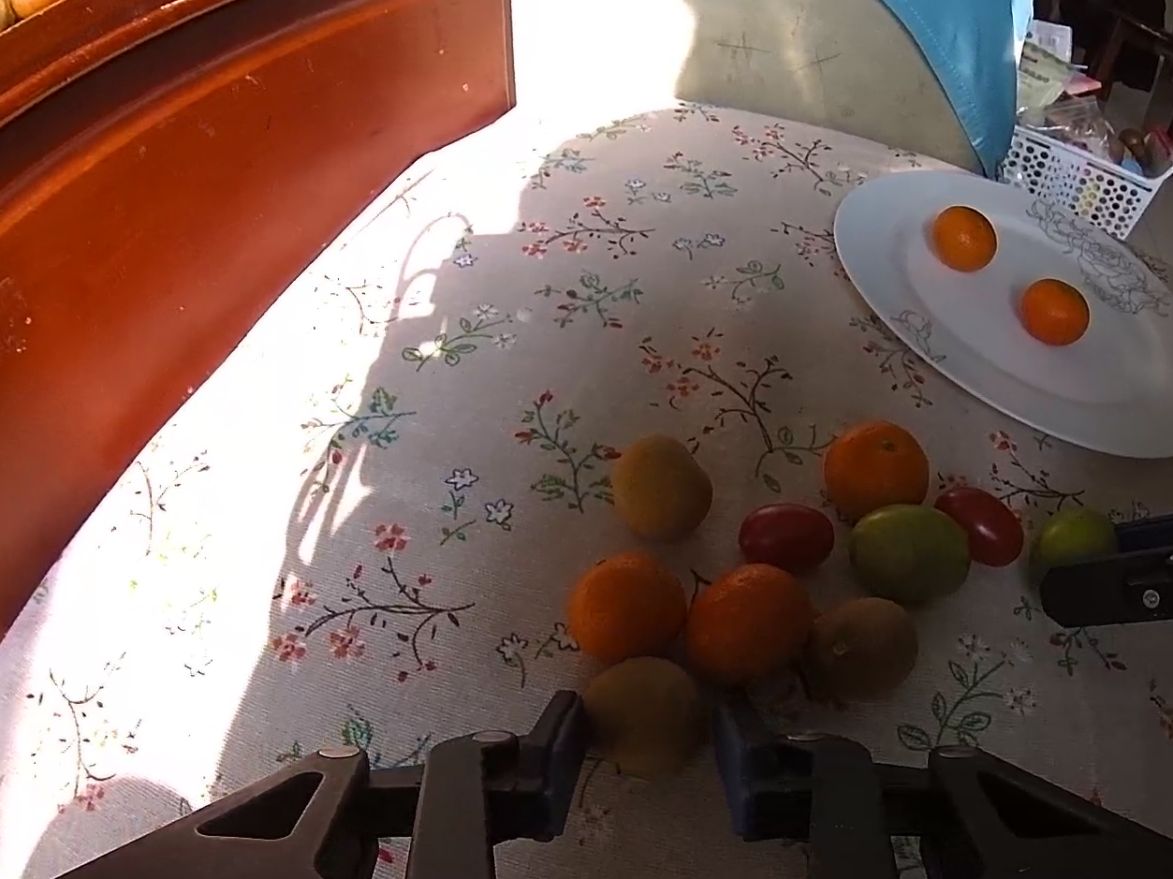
Does the right half of the photo contain more or less of the white plate seen at (1134, 388) than the left half?
=> more
Is it false that the white plate seen at (1134, 388) sits right of the photo's centre?
=> no
